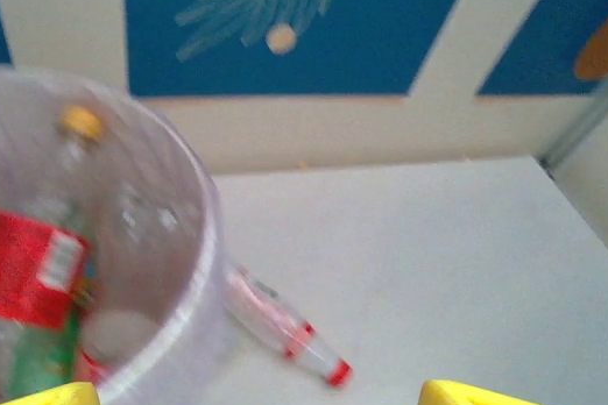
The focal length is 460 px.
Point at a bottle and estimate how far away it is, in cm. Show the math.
Pixel: (256, 305)
Edges: (268, 345), (297, 313)
Apparent size = sqrt((297 - 268)^2 + (345 - 313)^2) = 43 px
Physical size: about 4.9 cm
Depth = focal length * physical size / apparent size = 460 * 4.9 / 43 = 52.4 cm
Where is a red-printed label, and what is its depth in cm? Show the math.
Pixel: (26, 263)
Edges: (8, 318), (40, 223)
Apparent size = sqrt((40 - 8)^2 + (318 - 223)^2) = 100 px
Physical size: about 6.3 cm
Depth = focal length * physical size / apparent size = 460 * 6.3 / 100 = 29.0 cm
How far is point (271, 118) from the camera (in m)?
0.667
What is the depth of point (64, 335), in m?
0.316
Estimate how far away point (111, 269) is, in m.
0.345
